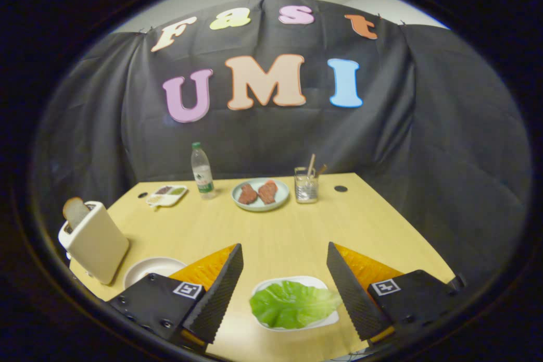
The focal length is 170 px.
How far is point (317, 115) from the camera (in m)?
0.781
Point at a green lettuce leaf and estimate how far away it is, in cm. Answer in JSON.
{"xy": [291, 303], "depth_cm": 22.5}
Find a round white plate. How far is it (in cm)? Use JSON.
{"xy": [256, 206], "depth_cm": 53.2}
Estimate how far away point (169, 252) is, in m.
0.330
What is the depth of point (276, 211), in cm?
55.3
